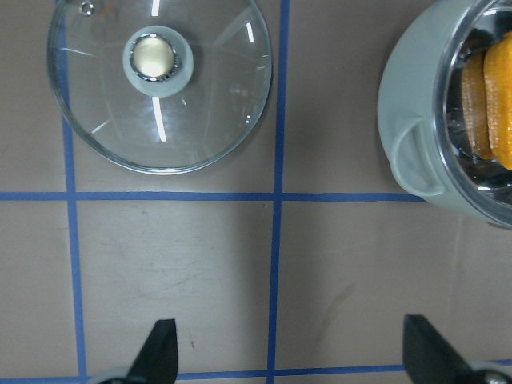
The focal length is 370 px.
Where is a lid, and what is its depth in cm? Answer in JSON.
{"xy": [161, 82], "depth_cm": 36.2}
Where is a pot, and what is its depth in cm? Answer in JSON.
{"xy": [422, 130], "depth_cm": 32.0}
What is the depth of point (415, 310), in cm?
49.2
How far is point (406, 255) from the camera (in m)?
0.48
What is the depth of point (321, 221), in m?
0.46
